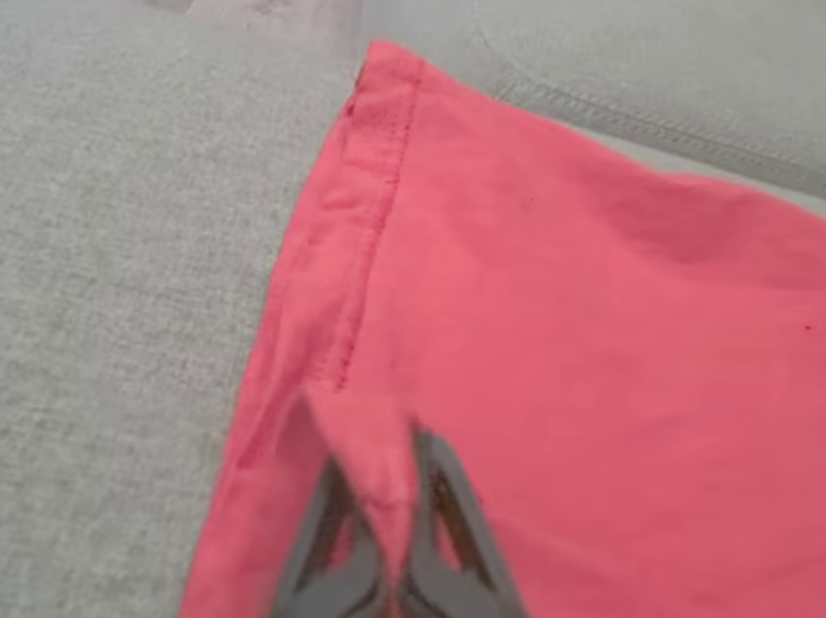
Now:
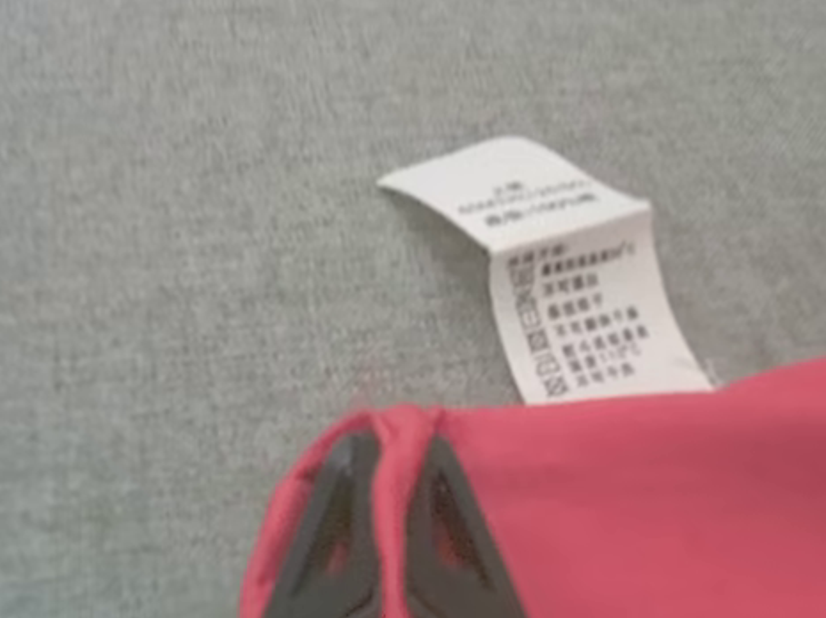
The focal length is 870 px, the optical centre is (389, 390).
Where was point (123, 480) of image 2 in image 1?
[128, 197]
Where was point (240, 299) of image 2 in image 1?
[221, 164]
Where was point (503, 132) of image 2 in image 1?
hidden
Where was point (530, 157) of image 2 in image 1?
hidden
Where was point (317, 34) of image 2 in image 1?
[314, 96]
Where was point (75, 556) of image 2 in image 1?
[91, 211]
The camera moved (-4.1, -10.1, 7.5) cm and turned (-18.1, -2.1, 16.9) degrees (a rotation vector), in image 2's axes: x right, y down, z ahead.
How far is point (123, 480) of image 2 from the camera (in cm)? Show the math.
Match in image 1: (128, 197)
Lens distortion: small
Without the rotation = (128, 197) rotated by (18.1, 2.1, -16.9) degrees = (42, -21)
Parallax in y = -21 - 480 = -501 px
Pixels from centre = -21 - 390 = -411 px
Depth = (focal length * move down - pixels from centre * move ahead) / parallax = (870 * (-10.1) - (-411) * 7.5) / (-501) = (-8787 - (-3082.5)) / (-501) = -5704.5 / (-501) = 11.4 cm
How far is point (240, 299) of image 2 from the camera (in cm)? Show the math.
Match in image 1: (221, 164)
Lens distortion: small
Without the rotation = (221, 164) rotated by (18.1, 2.1, -16.9) degrees = (124, -93)
Parallax in y = -93 - 299 = -392 px
Pixels from centre = -93 - 390 = -483 px
Depth = (focal length * move down - pixels from centre * move ahead) / parallax = (870 * (-10.1) - (-483) * 7.5) / (-392) = (-8787 - (-3622.5)) / (-392) = -5164.5 / (-392) = 13.2 cm
